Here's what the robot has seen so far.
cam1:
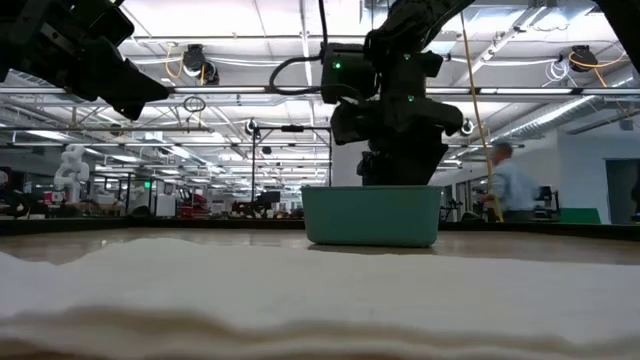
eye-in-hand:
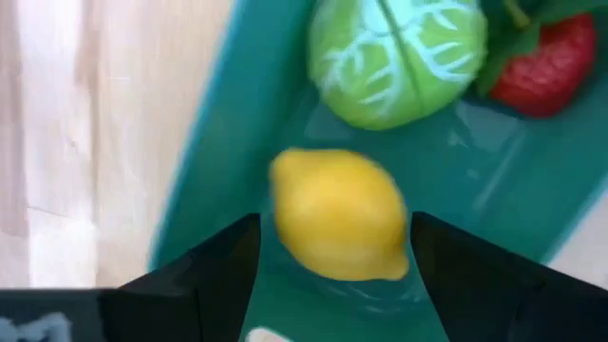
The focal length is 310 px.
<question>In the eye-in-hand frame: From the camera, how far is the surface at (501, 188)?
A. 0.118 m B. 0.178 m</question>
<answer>A</answer>
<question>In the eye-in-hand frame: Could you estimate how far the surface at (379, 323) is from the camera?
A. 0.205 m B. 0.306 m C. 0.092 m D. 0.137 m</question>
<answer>D</answer>
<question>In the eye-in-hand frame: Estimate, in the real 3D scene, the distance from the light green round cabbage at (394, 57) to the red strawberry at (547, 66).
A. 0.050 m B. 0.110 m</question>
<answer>A</answer>
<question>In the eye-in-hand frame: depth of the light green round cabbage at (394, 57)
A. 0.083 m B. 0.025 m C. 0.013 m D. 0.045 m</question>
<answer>A</answer>
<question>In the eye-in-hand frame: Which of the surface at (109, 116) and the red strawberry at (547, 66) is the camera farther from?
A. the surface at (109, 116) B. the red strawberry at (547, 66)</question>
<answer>A</answer>
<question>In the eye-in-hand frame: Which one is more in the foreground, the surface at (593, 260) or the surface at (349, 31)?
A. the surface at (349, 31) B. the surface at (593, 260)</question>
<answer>A</answer>
